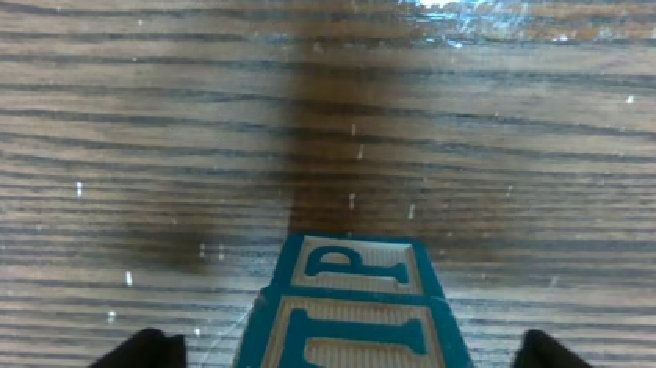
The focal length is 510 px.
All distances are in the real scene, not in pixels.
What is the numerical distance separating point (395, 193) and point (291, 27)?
0.131ft

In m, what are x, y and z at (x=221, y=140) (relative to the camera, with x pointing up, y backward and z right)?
(0.009, -0.107, -0.022)

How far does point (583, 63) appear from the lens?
100 millimetres

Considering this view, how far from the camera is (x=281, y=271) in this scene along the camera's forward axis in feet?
0.293

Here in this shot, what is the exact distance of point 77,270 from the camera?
116mm

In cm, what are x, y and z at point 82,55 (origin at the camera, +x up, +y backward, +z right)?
(2.6, -10.3, -5.0)

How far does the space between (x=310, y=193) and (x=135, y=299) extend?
48 millimetres

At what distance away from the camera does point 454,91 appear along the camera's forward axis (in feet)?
0.335

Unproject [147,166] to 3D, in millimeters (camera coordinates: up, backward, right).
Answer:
(4, -109, -38)

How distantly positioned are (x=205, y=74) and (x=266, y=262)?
0.042 meters

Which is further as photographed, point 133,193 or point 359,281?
point 133,193

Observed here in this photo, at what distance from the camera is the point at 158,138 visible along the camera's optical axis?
0.107 metres

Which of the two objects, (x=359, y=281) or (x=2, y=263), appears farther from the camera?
(x=2, y=263)

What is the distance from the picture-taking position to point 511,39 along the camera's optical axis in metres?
0.099

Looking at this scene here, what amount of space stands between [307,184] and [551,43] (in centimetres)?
5.6

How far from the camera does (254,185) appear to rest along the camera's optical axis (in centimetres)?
10.9

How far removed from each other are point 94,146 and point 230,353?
56mm

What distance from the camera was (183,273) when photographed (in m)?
0.115

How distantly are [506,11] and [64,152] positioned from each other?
0.095 meters

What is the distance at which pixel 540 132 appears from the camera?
103 mm
